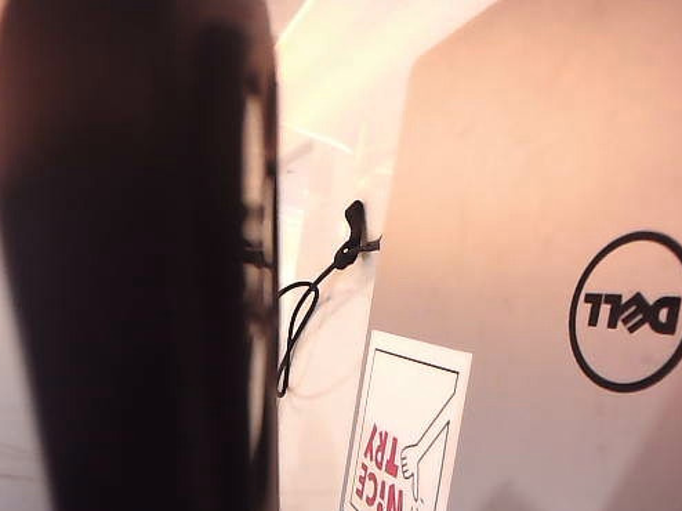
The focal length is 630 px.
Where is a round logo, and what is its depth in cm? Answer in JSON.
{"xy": [635, 307], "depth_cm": 15.4}
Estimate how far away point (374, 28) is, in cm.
42.4
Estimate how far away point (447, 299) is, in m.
0.240
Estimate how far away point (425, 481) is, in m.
0.237
